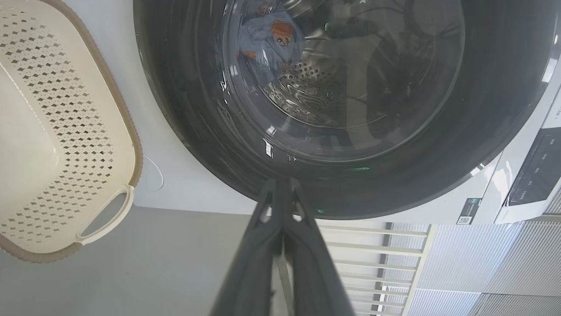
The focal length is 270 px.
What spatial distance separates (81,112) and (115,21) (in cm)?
15.2

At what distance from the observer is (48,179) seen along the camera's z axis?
41.2 centimetres

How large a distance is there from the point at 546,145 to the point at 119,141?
616 millimetres

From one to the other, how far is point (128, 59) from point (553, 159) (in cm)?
60.8

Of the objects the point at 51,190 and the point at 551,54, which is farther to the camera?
the point at 51,190

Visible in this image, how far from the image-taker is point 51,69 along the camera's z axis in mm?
357

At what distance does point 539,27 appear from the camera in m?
0.214

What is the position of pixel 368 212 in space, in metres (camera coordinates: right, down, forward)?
(0.129, 0.080, 0.397)

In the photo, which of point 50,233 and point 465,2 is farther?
point 50,233

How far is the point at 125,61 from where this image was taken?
362mm

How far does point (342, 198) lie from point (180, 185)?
0.960 feet

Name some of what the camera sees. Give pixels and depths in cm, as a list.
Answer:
- door (488, 110): 28.2 cm

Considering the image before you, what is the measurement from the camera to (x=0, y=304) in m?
0.352

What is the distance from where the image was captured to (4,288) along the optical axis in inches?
14.09

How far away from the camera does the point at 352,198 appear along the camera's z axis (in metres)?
0.396

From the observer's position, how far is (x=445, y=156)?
333 mm

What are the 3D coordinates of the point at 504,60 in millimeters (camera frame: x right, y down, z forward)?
(223, -96, 247)

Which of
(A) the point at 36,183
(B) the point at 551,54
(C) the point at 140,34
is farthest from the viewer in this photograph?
(A) the point at 36,183
